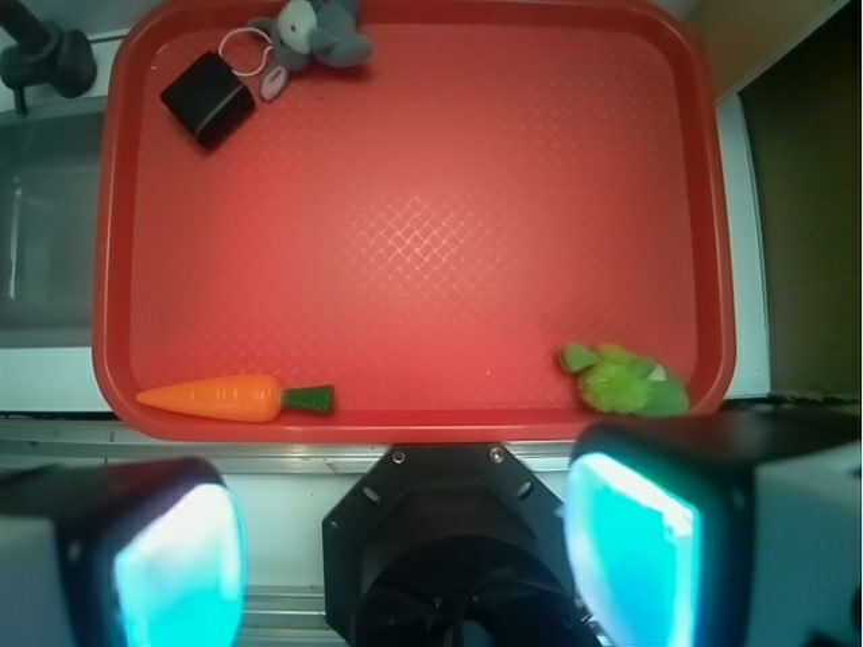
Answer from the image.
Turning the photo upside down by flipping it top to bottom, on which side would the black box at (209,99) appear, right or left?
left
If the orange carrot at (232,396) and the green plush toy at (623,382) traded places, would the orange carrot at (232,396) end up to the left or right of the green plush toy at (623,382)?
right
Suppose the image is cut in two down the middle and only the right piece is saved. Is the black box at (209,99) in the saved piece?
no
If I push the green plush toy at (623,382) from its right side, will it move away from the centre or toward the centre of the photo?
toward the centre
